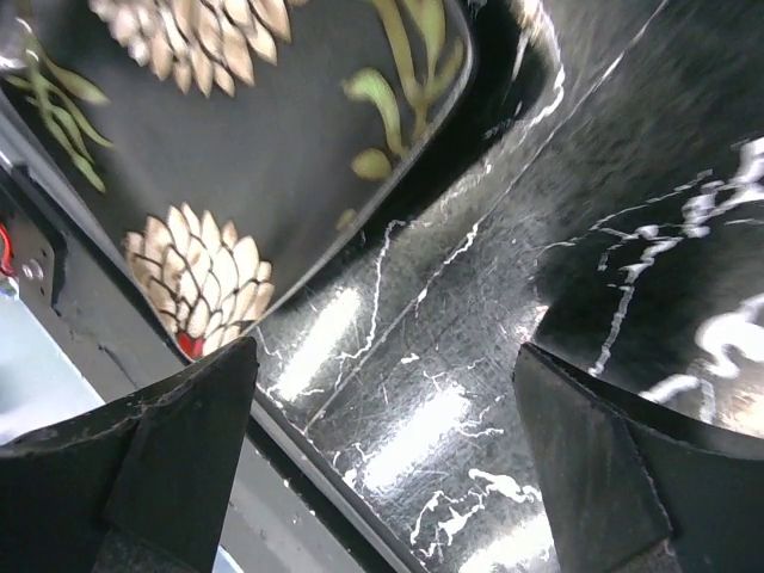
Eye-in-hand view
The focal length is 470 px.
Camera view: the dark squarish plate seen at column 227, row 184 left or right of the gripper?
left

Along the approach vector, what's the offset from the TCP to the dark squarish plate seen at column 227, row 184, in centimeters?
8.8

